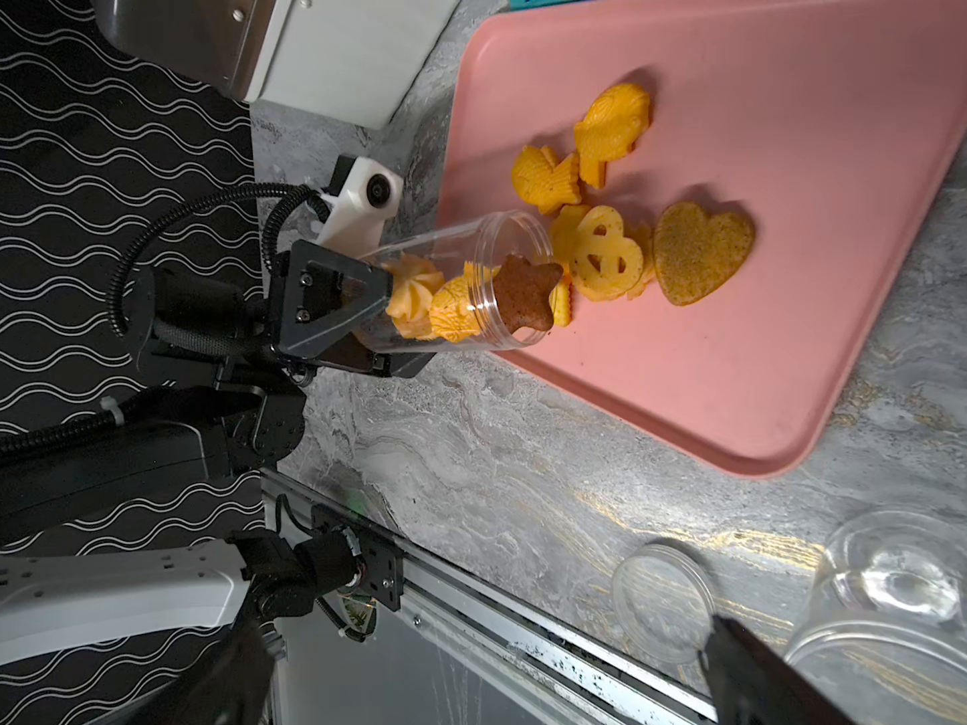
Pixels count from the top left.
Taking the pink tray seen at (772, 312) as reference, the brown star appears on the left side in the photo.
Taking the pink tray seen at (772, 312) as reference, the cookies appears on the left side in the photo.
